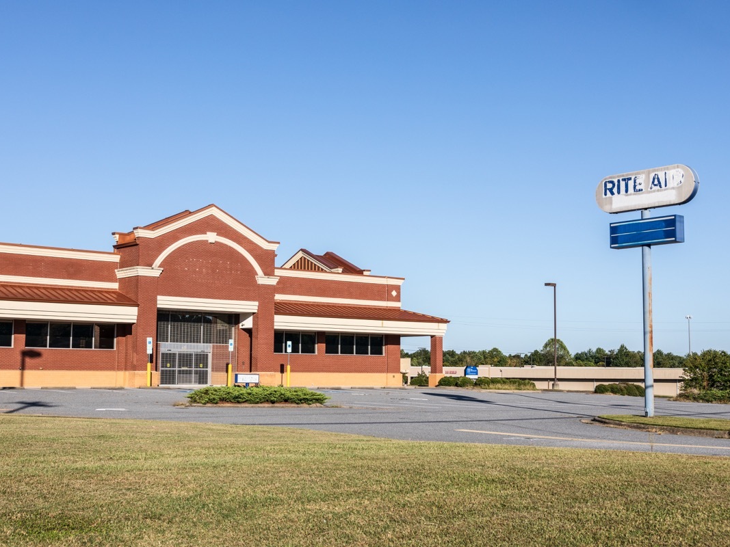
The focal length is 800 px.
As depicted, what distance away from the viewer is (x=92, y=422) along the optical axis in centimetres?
1728

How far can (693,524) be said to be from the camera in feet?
22.0

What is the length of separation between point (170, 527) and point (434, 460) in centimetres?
480

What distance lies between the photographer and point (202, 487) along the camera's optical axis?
802 centimetres

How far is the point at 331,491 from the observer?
25.9 feet

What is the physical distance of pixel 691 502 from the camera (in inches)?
299

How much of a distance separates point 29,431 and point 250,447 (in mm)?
4754

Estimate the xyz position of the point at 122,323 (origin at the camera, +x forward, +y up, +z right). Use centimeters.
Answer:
(4285, -269, -1301)

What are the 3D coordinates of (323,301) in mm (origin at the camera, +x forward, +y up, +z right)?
(53051, -1830, -2714)

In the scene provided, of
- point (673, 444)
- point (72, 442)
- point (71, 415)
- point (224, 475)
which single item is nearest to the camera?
point (224, 475)

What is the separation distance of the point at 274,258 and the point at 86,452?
3731 cm

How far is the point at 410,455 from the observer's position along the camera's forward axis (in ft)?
36.5

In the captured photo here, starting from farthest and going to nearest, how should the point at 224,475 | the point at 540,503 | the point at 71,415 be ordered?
1. the point at 71,415
2. the point at 224,475
3. the point at 540,503

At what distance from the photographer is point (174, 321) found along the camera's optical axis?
45239mm

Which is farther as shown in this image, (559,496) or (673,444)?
(673,444)

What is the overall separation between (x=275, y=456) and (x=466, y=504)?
3.91 m

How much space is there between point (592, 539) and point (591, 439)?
1061cm

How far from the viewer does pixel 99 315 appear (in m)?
40.9

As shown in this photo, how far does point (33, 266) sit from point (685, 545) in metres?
40.7

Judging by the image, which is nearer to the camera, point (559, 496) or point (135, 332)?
point (559, 496)

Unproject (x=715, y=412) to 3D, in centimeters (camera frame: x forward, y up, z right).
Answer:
(2794, -479, 1205)

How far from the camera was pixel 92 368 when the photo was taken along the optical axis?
41733 millimetres

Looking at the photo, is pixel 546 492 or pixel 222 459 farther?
pixel 222 459
